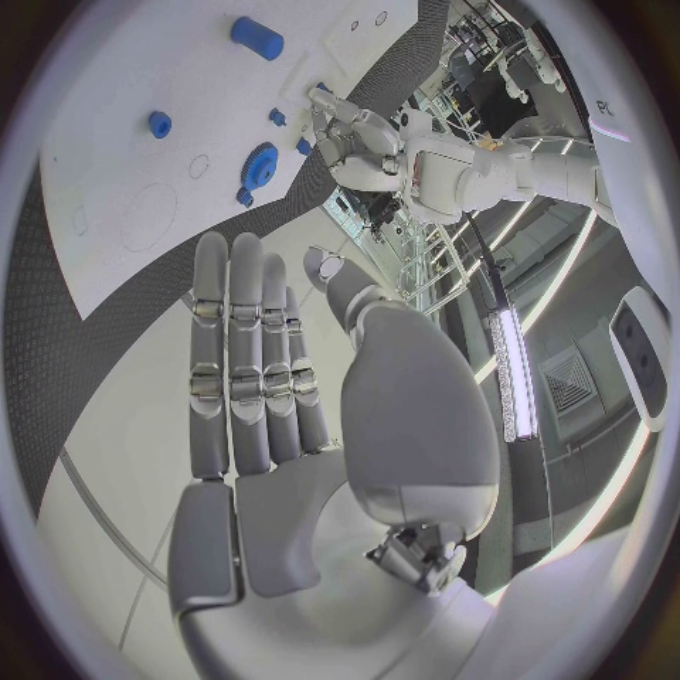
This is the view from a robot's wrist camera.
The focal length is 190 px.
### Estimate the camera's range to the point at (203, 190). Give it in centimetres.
Roughly 16.7 cm

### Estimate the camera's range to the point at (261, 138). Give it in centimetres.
Roughly 18.3 cm

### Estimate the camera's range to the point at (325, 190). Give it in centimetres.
Roughly 63.1 cm

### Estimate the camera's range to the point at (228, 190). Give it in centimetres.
Roughly 21.0 cm

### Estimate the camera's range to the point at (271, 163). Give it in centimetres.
Roughly 21.8 cm

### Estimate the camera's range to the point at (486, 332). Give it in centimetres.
Roughly 220.7 cm

